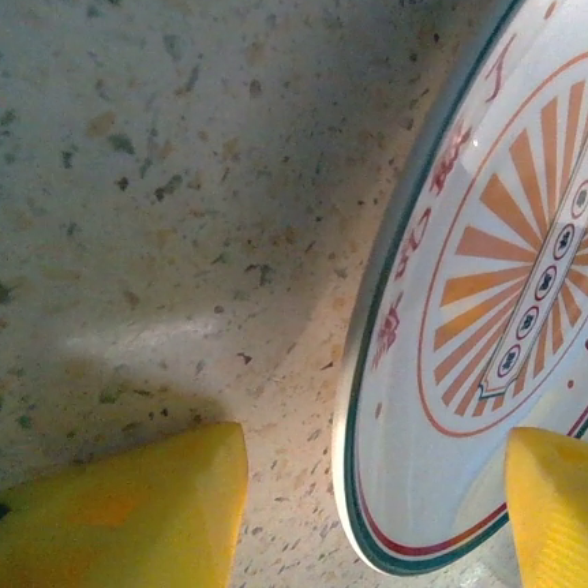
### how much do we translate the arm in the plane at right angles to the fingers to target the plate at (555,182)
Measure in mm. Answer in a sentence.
It needs 43 mm right and 32 mm up.

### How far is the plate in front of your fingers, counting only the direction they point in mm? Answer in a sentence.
The plate is 55 mm ahead.

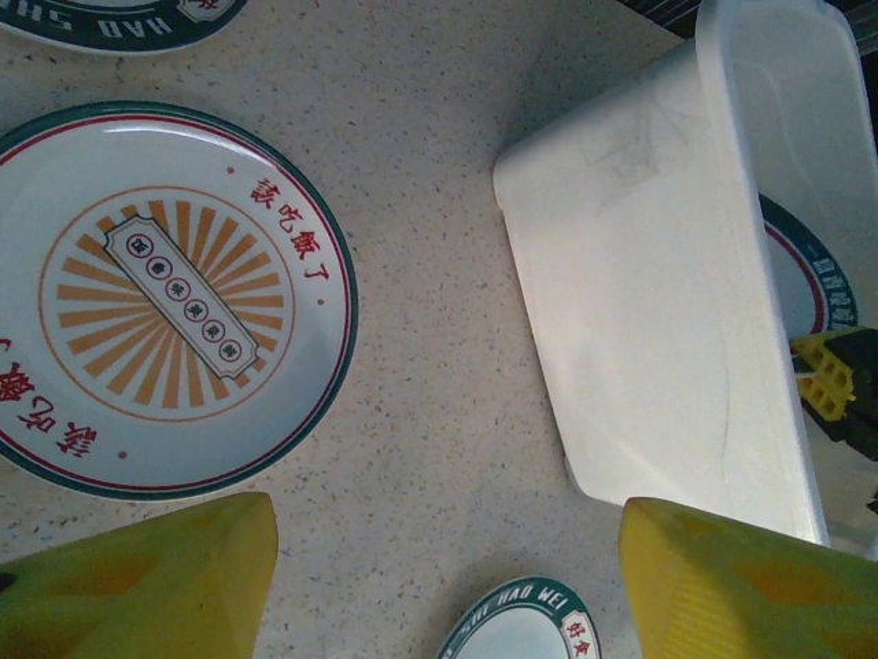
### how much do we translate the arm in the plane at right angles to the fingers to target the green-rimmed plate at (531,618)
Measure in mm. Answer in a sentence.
It needs 61 mm right and 282 mm down.

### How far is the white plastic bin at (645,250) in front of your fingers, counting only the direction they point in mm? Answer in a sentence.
The white plastic bin is 222 mm ahead.

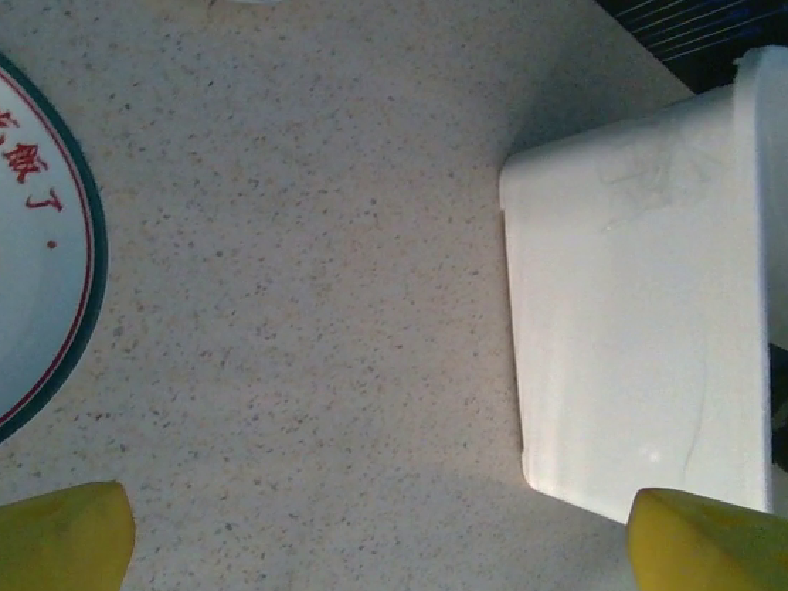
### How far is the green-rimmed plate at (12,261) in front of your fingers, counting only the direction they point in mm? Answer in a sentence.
The green-rimmed plate at (12,261) is 135 mm ahead.

